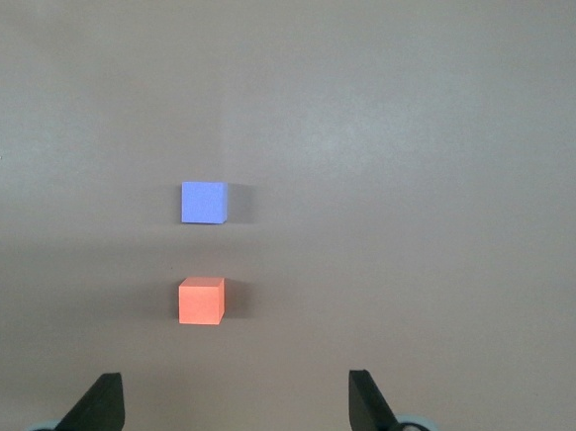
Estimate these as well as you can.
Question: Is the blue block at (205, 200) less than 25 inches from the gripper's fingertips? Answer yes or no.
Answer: Yes

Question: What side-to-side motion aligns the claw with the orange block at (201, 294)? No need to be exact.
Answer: 8 centimeters to the left

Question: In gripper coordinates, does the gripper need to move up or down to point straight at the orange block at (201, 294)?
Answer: Down

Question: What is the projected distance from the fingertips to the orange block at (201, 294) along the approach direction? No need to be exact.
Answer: 41 centimeters

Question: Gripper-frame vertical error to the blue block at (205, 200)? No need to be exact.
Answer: 7 centimeters up

